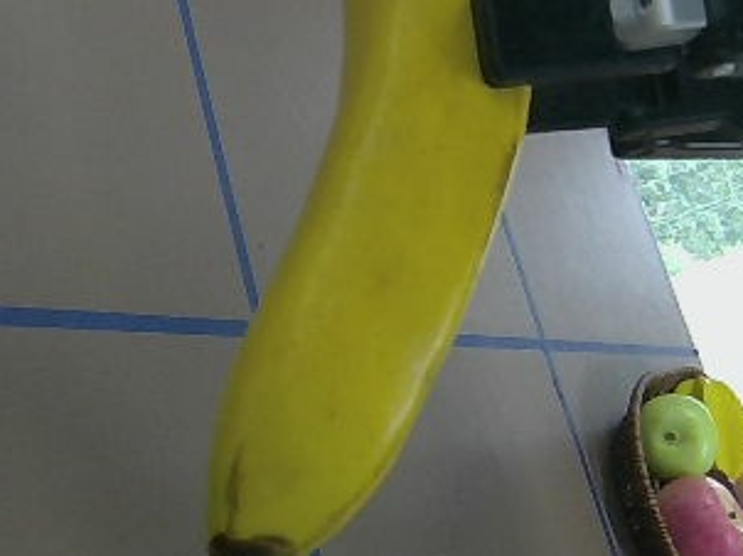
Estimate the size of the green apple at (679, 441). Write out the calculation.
True span ≈ 7.1 cm
Edge pixels: (679, 394), (679, 476)
Span in the image = 476 - 394 = 82 px
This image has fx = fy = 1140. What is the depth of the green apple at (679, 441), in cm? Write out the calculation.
Distance from the camera = focal length * true span / span in the image = 1140 * 7.1 / 82 = 98.7 cm
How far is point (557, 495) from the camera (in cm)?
89.7
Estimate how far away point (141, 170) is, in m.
0.666
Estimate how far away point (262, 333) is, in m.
0.241
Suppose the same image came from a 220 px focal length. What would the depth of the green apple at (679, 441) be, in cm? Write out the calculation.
Distance from the camera = focal length * true span / span in the image = 220 * 7.1 / 82 = 19.0 cm
